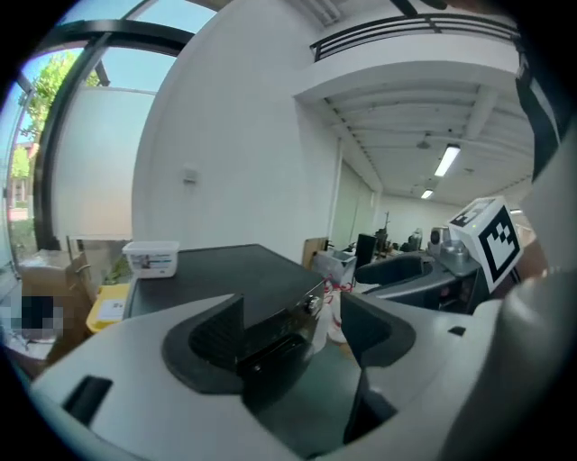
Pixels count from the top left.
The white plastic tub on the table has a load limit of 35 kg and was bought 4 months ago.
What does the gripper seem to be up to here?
It seems to be held near a dark table, perhaps to handle the small items in front of it, though the exact task isn't clear.

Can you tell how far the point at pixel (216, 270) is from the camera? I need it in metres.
0.425 m

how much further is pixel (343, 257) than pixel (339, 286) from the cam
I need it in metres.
0.489 m

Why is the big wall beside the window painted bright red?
The big wall beside the window isn't red; it's white.

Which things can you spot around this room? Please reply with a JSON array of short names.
["gripper", "dark table", "white plastic tub", "cardboard box", "yellow container", "window", "white wall", "ceiling lights", "black and white square marker", "railing"]

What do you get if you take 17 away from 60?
43

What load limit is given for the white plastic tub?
The white plastic tub's load limit is given as 35 kg.

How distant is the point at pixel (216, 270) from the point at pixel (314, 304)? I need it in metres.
0.347 m

